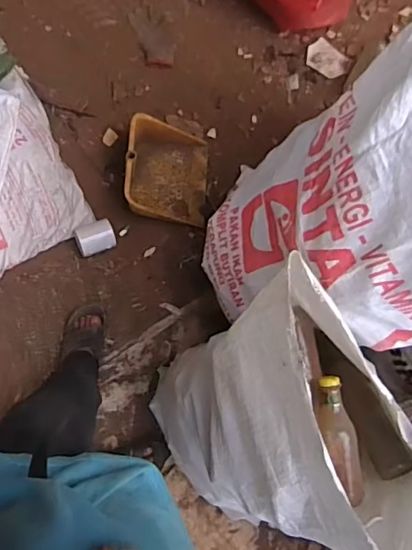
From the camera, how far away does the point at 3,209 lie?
1.267 m

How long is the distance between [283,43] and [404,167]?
1.102 meters

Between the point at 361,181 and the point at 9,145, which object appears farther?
the point at 9,145

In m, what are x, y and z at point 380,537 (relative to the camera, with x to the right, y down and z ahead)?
(0.268, 0.406, 0.799)

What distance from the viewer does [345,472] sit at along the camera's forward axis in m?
0.828

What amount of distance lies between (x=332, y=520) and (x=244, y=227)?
0.587 metres

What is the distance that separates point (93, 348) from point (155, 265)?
31.2 cm

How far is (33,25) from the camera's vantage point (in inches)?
60.66

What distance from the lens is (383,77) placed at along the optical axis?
2.597 ft

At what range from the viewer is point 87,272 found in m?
1.429

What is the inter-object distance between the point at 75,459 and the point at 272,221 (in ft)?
2.071

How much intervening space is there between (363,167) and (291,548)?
1056mm

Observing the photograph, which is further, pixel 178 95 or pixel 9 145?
pixel 178 95

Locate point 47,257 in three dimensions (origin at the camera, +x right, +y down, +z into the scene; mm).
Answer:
(-449, -48, 1401)

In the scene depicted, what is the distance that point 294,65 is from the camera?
5.592ft

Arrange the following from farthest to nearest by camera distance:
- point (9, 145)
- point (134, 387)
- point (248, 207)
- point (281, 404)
point (134, 387) > point (9, 145) > point (248, 207) > point (281, 404)

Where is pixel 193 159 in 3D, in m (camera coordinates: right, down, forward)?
(-0.041, -0.357, 1.591)

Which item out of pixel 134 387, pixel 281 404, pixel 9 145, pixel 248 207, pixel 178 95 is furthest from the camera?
pixel 178 95

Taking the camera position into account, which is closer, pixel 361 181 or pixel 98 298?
pixel 361 181

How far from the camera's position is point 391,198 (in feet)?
2.629

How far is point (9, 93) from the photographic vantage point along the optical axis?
1.260 metres

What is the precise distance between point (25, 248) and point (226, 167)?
0.661 m

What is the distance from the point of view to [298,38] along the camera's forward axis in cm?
172.5
